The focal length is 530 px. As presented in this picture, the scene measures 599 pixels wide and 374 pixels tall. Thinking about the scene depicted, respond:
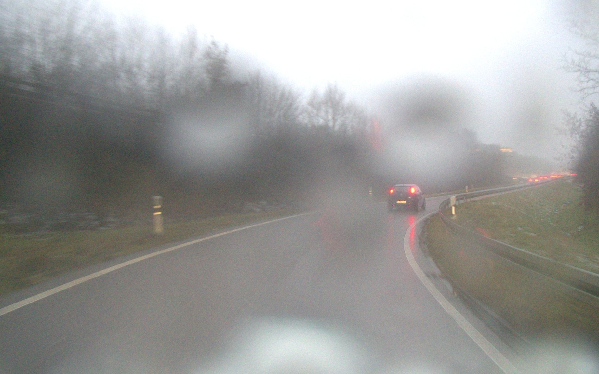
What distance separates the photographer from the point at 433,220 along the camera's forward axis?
497 inches

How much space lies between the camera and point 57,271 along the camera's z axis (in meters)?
7.85

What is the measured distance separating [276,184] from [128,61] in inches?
549

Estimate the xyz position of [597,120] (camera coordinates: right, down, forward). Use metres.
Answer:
(13.31, -2.84, 23.36)

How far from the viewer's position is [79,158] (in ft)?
67.1

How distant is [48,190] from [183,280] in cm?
1339

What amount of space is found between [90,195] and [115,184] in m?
1.60

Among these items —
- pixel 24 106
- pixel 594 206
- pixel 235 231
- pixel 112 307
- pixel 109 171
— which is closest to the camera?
pixel 112 307

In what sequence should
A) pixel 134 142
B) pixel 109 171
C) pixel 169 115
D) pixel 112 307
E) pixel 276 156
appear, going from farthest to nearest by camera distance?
pixel 276 156
pixel 169 115
pixel 134 142
pixel 109 171
pixel 112 307

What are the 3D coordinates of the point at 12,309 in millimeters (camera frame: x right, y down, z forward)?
(-3149, 1278, 5784)

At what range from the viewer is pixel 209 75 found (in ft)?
99.5

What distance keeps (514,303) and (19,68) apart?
1858 cm

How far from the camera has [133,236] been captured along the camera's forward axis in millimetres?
12037

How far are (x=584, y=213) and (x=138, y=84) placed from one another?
27.1m

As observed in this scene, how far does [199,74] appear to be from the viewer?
2825 cm

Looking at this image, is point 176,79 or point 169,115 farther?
point 176,79

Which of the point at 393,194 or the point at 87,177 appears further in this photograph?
the point at 393,194

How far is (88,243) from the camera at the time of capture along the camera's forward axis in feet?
32.4

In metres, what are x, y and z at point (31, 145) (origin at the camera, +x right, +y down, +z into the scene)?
(-9.73, -1.44, 19.12)

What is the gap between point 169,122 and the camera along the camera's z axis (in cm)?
2871

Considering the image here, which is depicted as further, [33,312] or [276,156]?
[276,156]

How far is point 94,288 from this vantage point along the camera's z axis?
6701 millimetres

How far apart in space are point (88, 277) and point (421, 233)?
783 cm
